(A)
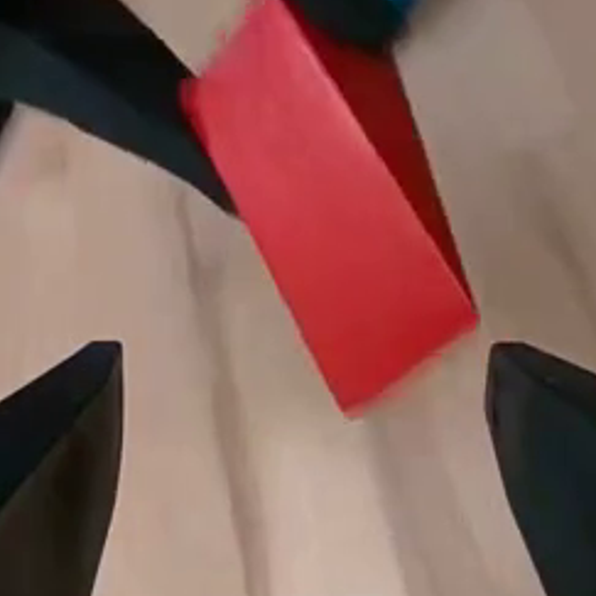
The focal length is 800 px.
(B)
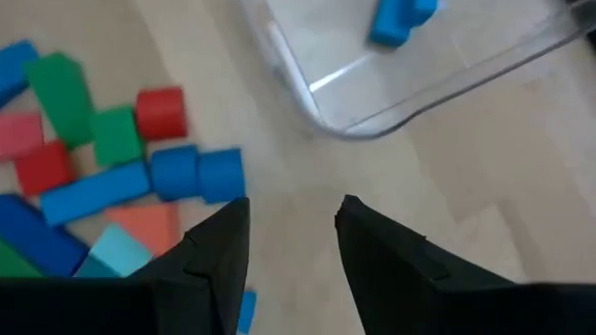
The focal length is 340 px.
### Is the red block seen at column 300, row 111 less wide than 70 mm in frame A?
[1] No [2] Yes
2

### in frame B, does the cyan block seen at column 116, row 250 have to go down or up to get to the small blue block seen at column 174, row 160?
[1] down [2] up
2

